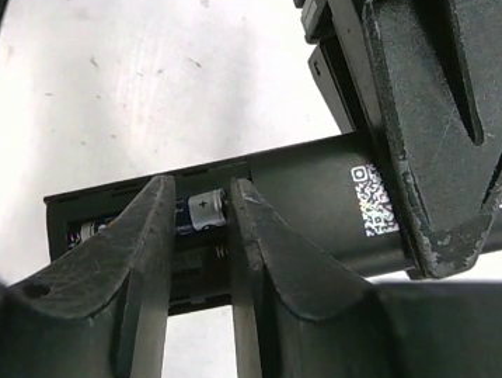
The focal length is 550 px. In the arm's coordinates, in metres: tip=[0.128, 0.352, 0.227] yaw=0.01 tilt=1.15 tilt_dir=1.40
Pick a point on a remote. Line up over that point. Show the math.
Remote: pixel (311, 205)
Where the gripper would land: (199, 192)
Error right in the image ≈ 0.025 m
Error up in the image ≈ -0.004 m
Image right, in the arm's axes = (cos(yaw), sin(yaw)) = (cos(0.01), sin(0.01)) = (1.000, 0.010)
Image up, in the arm's axes = (-sin(yaw), cos(yaw)) = (-0.010, 1.000)
Move = error right · image right + error up · image up = 0.025 · (1.000, 0.010) + (-0.004) · (-0.010, 1.000) = (0.025, -0.004) m
Target = tip + move = (0.128, 0.352) + (0.025, -0.004) = (0.153, 0.348) m
Distance to move = √(0.025² + (-0.004)²) = 0.025 m
Lined up to begin with (within 0.02 m)? 0.025 ≥ 0.02, so no
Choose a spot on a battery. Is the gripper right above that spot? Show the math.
Battery: pixel (211, 207)
Where the gripper would land: (199, 192)
Error right in the image ≈ 0.002 m
Error up in the image ≈ -0.004 m
Image right, in the arm's axes = (cos(yaw), sin(yaw)) = (cos(0.01), sin(0.01)) = (1.000, 0.010)
Image up, in the arm's axes = (-sin(yaw), cos(yaw)) = (-0.010, 1.000)
Move = error right · image right + error up · image up = 0.002 · (1.000, 0.010) + (-0.004) · (-0.010, 1.000) = (0.002, -0.004) m
Target = tip + move = (0.128, 0.352) + (0.002, -0.004) = (0.130, 0.348) m
Distance to move = √(0.002² + (-0.004)²) = 0.004 m
Lined up (within 0.02 m)? 0.004 < 0.02, so yes
